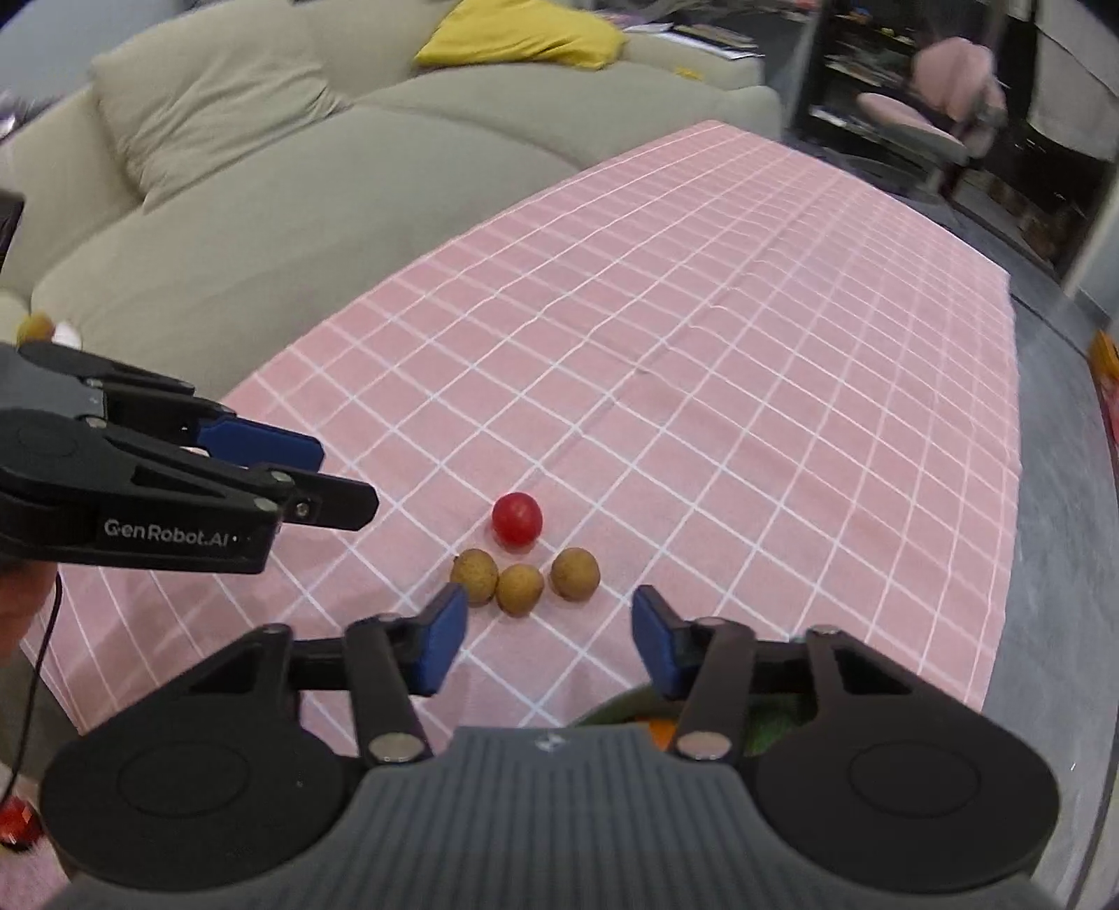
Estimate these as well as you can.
point-to-point distance the red fruit located at x=518, y=519–the yellow cushion located at x=480, y=29 = 46.7 inches
the yellow cushion vs the red fruit located at x=518, y=519 nearer camera = The red fruit
the brown fruit located at x=577, y=576 camera range = 10.3 inches
the red fruit located at x=518, y=519 est. width = 1.1 inches
